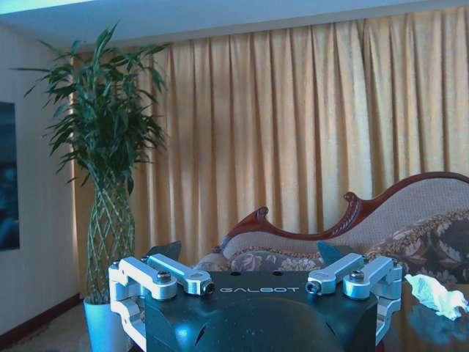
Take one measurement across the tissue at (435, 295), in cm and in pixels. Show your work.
True size ≈ 5.2 cm
Opposite edges: (429, 308), (441, 284)
Size in the image = sqrt((441 - 429)^2 + (308 - 284)^2) = 27 px
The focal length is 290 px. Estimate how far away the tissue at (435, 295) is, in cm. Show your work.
Depth = focal length * true size / size in the image = 290 * 5.2 / 27 = 55.9 cm
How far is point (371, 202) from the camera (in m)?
1.817
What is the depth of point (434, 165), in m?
2.255
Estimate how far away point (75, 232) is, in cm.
268.3
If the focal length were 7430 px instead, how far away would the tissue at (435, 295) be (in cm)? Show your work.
Depth = focal length * true size / size in the image = 7430 * 5.2 / 27 = 1431.0 cm
